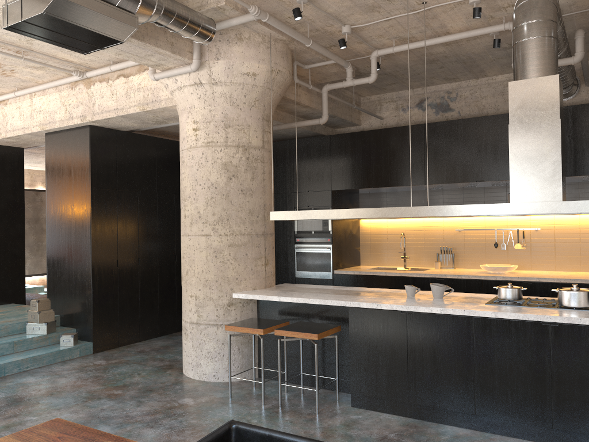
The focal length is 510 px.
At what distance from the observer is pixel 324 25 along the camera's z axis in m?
5.49

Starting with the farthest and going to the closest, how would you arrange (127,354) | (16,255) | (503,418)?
(16,255)
(127,354)
(503,418)

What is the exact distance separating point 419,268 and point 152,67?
4847 mm

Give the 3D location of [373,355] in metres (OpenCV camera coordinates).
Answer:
(0.69, 1.18, 4.47)

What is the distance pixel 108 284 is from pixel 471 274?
4905 millimetres

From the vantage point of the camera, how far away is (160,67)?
5345 millimetres

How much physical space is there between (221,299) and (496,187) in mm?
4471

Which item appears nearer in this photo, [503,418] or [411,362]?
[503,418]

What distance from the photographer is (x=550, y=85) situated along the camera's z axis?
3.99 meters

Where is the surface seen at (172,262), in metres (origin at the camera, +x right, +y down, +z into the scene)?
(-1.90, 0.64, 7.94)

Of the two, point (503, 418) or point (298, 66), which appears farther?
point (298, 66)

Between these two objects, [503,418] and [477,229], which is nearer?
[503,418]

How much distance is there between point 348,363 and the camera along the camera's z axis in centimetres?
496

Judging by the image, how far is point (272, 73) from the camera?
5.50m

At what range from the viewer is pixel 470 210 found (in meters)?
4.24

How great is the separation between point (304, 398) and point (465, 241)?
4.05m

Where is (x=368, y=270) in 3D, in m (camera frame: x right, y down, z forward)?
(1.12, 0.75, 7.74)

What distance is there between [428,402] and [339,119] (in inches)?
198

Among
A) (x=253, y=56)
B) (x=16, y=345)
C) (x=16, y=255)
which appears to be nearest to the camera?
(x=253, y=56)

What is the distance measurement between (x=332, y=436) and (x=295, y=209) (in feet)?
15.0

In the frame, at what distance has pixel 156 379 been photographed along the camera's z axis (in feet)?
18.1

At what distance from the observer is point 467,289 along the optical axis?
6713 mm

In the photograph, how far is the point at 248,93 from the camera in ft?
17.9
